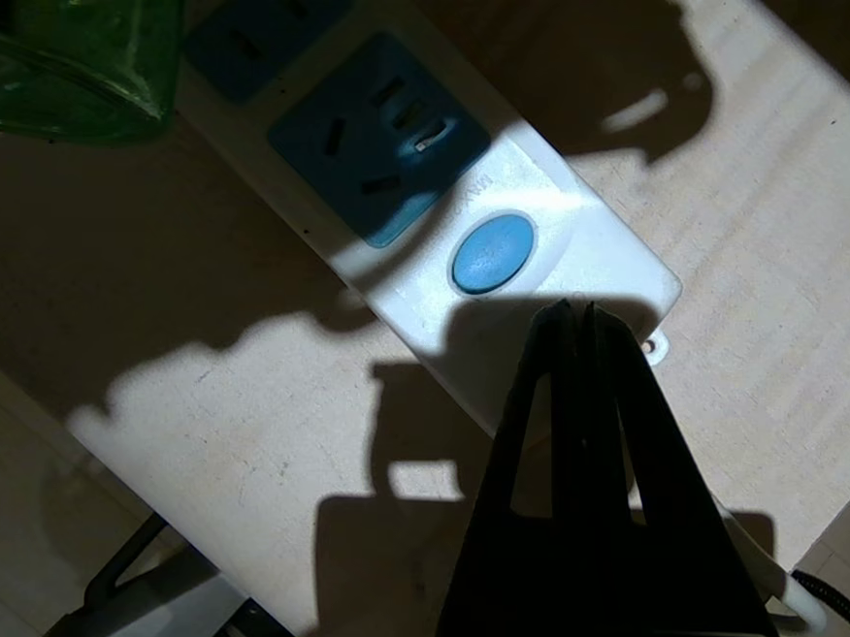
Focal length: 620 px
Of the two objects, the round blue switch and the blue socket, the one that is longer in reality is the blue socket.
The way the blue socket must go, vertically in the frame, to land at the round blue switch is down.
